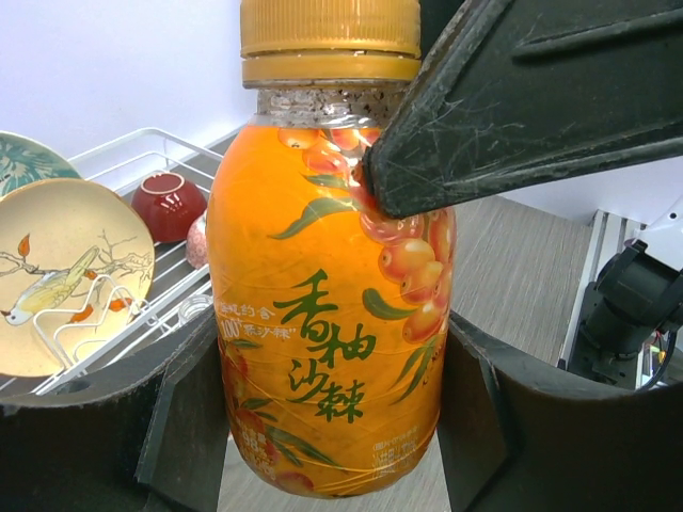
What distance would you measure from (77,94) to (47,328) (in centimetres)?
38.2

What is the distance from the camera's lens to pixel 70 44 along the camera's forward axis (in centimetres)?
58.2

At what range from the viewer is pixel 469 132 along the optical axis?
79mm

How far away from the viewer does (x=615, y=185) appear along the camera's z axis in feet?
2.312

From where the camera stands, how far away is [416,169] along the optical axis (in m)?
0.079

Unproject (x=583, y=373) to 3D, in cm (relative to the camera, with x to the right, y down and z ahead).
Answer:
(27.8, 13.4, 48.0)

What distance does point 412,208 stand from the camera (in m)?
0.080

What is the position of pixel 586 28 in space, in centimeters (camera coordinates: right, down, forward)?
(4.4, -4.2, 7.5)

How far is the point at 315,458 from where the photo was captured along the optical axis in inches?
3.85

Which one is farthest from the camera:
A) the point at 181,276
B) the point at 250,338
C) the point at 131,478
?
the point at 181,276

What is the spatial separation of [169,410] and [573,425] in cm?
6.6

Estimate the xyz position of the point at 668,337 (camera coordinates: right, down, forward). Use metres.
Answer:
(0.404, 0.098, 0.513)

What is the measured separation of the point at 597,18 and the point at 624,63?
1.1 centimetres

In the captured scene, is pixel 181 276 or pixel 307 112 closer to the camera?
pixel 307 112

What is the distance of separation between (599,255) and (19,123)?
865 mm

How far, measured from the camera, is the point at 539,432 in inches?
2.43

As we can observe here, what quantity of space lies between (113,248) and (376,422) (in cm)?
45.1

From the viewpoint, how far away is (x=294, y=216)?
80mm

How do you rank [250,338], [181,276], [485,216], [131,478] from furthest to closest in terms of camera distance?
[485,216], [181,276], [250,338], [131,478]

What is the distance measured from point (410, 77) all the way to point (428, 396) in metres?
0.074

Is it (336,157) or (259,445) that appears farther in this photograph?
(259,445)

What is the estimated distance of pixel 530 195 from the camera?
774 mm

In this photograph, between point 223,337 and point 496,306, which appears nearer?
point 223,337
